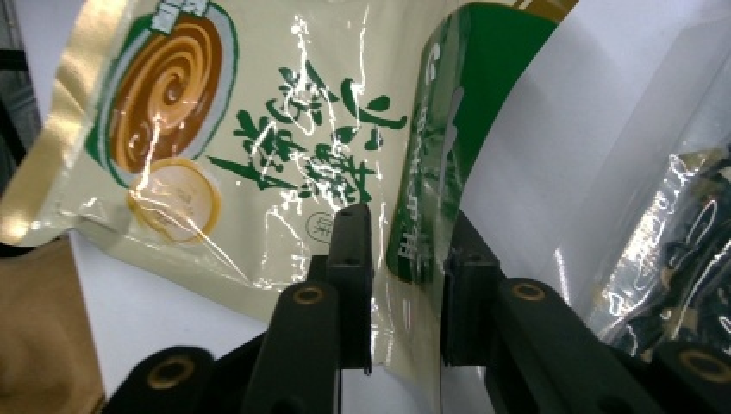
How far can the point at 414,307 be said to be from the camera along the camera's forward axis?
0.291ft

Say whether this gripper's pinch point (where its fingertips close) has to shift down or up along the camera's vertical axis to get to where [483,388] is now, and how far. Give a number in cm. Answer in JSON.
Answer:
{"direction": "down", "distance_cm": 3.5}

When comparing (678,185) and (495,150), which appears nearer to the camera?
(678,185)

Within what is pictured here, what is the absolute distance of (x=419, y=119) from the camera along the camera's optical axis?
0.09m

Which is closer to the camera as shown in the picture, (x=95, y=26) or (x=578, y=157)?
(x=578, y=157)

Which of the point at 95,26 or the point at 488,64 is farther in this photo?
the point at 95,26

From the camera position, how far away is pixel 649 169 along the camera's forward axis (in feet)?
0.35

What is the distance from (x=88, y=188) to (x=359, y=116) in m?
0.09

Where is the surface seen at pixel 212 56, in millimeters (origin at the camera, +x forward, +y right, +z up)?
(128, -52, 52)

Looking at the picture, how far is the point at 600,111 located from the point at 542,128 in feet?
0.06

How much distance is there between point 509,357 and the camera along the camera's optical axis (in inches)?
2.55

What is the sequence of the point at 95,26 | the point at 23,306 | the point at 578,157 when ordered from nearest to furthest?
the point at 578,157 → the point at 95,26 → the point at 23,306

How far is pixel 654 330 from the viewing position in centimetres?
8.4

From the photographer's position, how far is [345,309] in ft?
0.24

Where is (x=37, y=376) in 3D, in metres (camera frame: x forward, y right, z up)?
(0.194, -0.171, -0.088)

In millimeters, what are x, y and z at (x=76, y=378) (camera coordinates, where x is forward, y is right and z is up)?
(198, -153, -91)

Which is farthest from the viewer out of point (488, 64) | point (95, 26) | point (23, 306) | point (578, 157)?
point (23, 306)

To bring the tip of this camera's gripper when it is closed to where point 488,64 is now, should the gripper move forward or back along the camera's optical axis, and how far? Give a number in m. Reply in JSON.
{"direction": "back", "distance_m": 0.035}

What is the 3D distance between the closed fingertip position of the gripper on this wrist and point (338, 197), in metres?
0.02

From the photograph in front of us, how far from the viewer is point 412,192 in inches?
3.56

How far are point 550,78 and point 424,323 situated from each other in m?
0.09

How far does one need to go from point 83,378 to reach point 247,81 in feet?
0.61

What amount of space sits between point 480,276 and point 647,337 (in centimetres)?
4.7

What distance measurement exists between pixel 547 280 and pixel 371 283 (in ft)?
0.20

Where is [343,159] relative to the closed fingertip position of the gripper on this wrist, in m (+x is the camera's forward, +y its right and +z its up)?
(0.014, -0.016, 0.022)

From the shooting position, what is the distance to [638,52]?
115mm

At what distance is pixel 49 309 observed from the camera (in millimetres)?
212
